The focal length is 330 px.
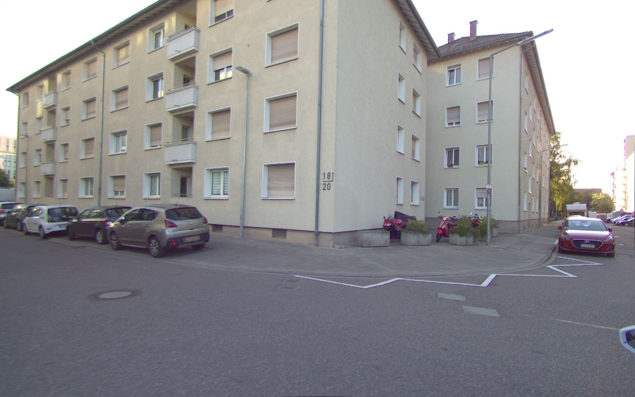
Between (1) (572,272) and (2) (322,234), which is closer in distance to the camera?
(1) (572,272)

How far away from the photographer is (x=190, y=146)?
54.0 feet

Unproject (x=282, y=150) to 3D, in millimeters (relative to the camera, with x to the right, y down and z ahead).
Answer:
(-1534, -2011, 13364)

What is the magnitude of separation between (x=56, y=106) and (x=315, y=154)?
26170mm

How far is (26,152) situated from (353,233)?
1310 inches

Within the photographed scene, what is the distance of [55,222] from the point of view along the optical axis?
50.2 feet

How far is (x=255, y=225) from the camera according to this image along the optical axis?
47.0ft

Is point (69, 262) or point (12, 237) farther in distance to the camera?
point (12, 237)

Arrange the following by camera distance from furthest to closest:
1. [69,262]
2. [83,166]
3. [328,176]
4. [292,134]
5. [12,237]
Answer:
[83,166] > [12,237] > [292,134] > [328,176] > [69,262]

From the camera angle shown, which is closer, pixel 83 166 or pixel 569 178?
pixel 83 166

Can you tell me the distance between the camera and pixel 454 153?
25834mm

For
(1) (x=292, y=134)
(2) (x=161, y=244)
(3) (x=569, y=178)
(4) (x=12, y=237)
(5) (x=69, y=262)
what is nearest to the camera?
(5) (x=69, y=262)

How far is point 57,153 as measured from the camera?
26.2 m

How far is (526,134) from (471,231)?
1953cm

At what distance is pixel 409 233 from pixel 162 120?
14.5m

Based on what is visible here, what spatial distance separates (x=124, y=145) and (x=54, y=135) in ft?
37.2

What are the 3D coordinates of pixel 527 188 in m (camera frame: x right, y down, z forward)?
(18.98, -1.08, 29.76)

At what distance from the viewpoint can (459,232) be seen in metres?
14.3

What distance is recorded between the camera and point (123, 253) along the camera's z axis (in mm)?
10496

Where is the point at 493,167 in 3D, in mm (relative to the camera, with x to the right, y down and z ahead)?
(12690, -2348, 23751)

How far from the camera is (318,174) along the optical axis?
12.4m

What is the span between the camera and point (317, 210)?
12367mm

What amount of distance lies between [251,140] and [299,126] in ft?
8.56
